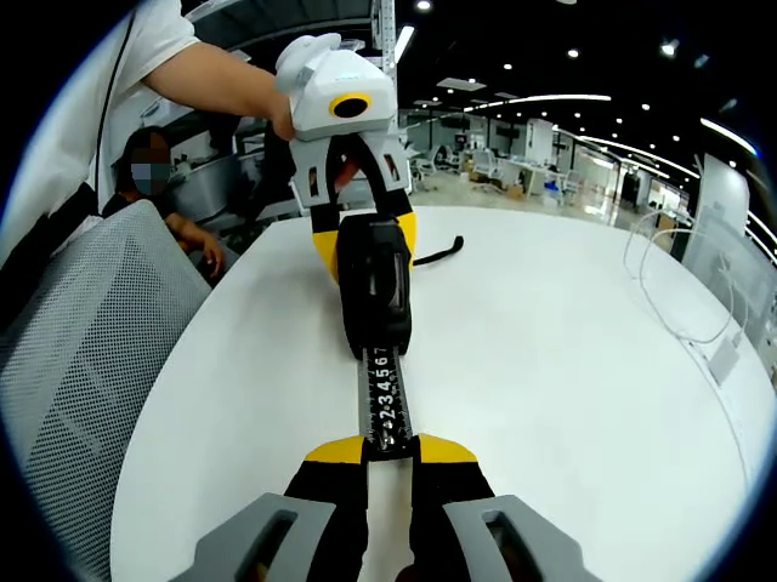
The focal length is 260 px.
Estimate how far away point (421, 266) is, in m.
0.285
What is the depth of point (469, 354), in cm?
17.9
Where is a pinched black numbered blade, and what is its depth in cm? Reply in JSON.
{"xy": [384, 421], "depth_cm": 12.1}
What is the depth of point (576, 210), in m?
3.292
